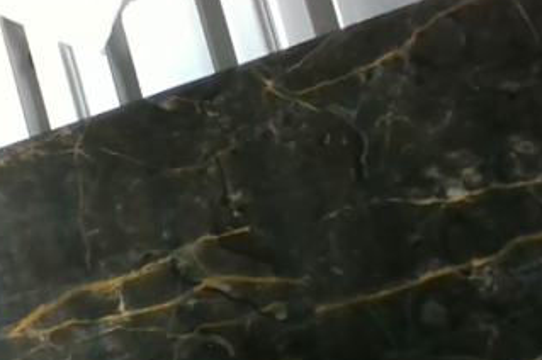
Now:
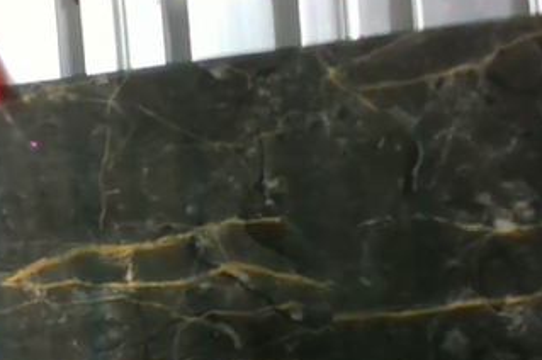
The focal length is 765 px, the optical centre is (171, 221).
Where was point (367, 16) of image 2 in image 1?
[293, 27]
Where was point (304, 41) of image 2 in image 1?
[240, 61]
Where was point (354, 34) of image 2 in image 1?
[283, 46]
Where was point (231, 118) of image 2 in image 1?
[187, 144]
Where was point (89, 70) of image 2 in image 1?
[53, 125]
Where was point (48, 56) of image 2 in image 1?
[15, 121]
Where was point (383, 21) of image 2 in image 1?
[308, 29]
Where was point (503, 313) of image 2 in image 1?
[473, 276]
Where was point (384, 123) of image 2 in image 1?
[326, 120]
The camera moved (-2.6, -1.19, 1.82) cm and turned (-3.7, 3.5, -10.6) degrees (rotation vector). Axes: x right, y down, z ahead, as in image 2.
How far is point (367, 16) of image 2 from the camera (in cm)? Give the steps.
Match in image 1: (293, 27)
Lens distortion: small
Corrected for the turn = (293, 27) rotated by (3.7, -3.5, 10.6) degrees = (286, -2)
Shift in x = 286 - 367 = -81 px
Pixels from centre = 286 - 171 = 115 px
Depth = (focal length × move right - pixels from centre × move ahead) / shift = (765 × (-2.6) - 115 × 1.82) / (-81) = (-1989 - 209.3) / (-81) = -2198.3 / (-81) = 27.1 cm
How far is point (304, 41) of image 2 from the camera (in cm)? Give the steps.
Match in image 1: (240, 61)
Lens distortion: small
Corrected for the turn = (240, 61) rotated by (3.7, -3.5, 10.6) degrees = (227, 21)
Shift in x = 227 - 304 = -77 px
Pixels from centre = 227 - 171 = 56 px
Depth = (focal length × move right - pixels from centre × move ahead) / shift = (765 × (-2.6) - 56 × 1.82) / (-77) = (-1989 - 101.92) / (-77) = -2090.92 / (-77) = 27.2 cm
